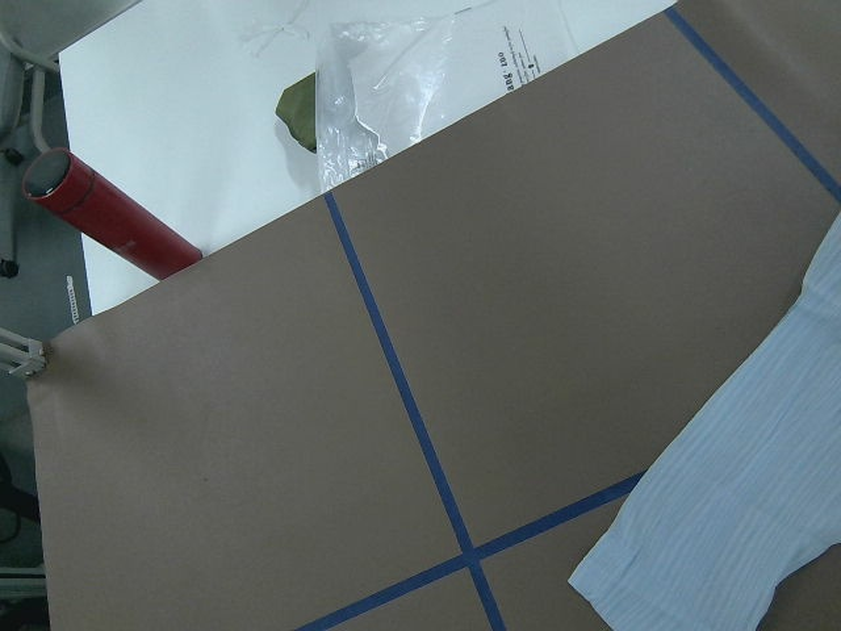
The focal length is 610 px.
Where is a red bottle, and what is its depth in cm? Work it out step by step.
Position in the image: (59, 183)
Edges: (95, 239), (127, 196)
Span in the image = sqrt((127 - 95)^2 + (239 - 196)^2) = 54 px
Physical span: about 6.0 cm
Depth = focal length * physical span / span in the image = 610 * 6.0 / 54 = 67.8 cm
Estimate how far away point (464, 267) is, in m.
0.583
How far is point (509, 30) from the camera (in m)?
0.812
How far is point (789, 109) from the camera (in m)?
0.545
